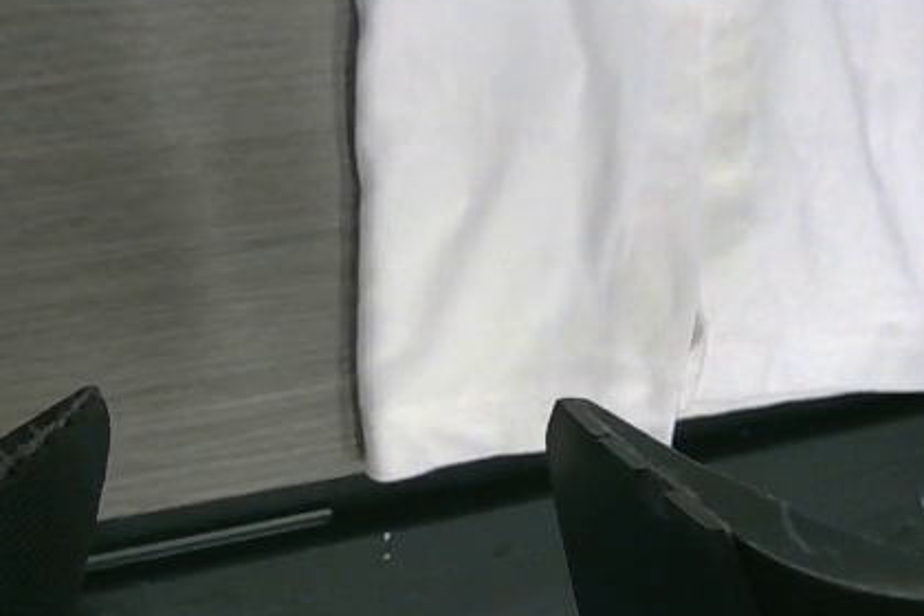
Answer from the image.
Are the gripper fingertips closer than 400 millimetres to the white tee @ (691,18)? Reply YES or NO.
YES
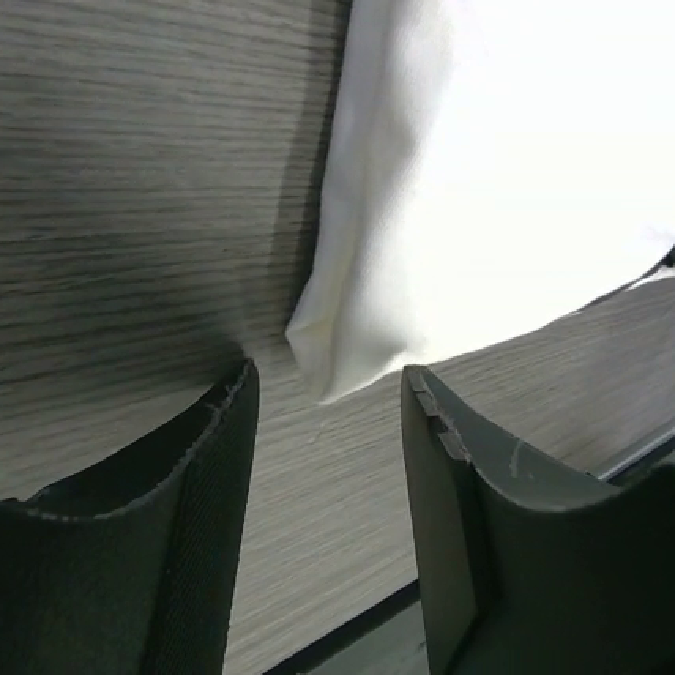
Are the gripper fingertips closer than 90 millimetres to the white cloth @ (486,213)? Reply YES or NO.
YES
